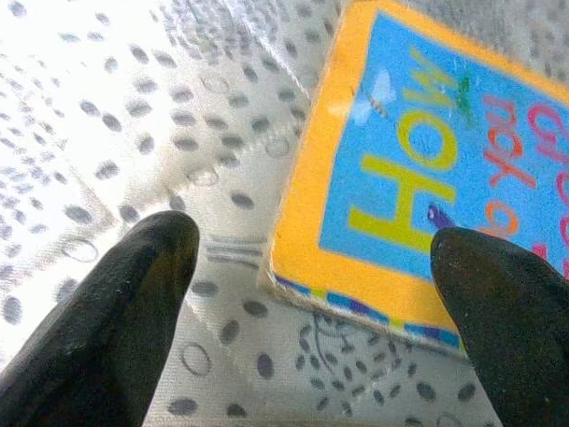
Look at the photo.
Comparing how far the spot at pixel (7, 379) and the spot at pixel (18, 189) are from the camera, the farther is the spot at pixel (18, 189).
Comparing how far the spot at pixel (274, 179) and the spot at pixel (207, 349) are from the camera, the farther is the spot at pixel (274, 179).
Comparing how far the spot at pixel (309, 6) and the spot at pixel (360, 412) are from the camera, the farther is the spot at pixel (309, 6).
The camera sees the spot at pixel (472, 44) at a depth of 7.9 in.
